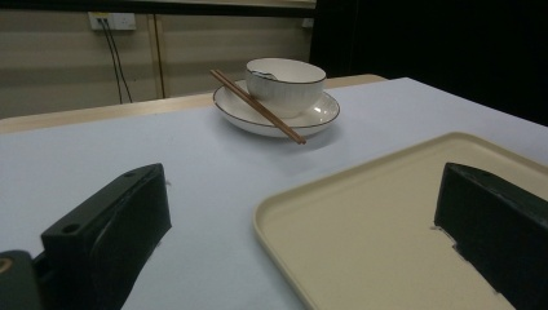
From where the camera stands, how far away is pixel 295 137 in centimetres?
30.8

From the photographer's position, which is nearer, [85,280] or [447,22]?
[85,280]

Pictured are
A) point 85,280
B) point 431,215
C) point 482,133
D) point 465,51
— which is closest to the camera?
point 85,280

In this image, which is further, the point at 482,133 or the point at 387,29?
the point at 387,29

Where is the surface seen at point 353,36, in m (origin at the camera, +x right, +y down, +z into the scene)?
(0.403, -0.603, 1.422)

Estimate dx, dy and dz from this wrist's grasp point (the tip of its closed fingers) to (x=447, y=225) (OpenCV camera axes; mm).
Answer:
(43, 14, -29)

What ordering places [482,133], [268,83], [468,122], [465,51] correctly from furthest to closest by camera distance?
1. [465,51]
2. [468,122]
3. [482,133]
4. [268,83]

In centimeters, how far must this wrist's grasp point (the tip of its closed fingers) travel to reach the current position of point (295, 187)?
15.5

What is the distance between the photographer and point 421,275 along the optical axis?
0.212 metres

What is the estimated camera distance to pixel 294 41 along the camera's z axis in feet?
5.903

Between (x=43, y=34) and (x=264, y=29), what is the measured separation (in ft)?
3.403

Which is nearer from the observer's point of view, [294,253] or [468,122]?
[294,253]

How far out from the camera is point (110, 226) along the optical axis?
0.062 metres

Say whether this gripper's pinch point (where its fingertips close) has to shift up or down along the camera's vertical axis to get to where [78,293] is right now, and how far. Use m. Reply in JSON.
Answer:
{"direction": "down", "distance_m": 0.020}

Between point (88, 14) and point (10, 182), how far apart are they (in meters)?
1.178

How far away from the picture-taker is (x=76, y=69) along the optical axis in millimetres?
1199

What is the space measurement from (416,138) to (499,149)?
10.8 cm

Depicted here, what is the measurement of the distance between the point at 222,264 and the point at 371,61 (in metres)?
1.367

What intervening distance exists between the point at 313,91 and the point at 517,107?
877mm

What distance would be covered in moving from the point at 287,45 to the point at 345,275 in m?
1.765

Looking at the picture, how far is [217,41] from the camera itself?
1522 mm

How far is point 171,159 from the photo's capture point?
311mm

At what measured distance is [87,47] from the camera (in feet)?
3.885

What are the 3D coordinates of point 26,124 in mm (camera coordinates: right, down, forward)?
(-353, -44, 397)

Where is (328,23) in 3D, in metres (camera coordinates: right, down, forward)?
(0.301, -0.723, 1.538)

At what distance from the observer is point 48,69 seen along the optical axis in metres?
1.142

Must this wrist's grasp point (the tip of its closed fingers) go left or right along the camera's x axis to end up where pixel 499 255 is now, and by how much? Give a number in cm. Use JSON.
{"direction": "right", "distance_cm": 4.6}
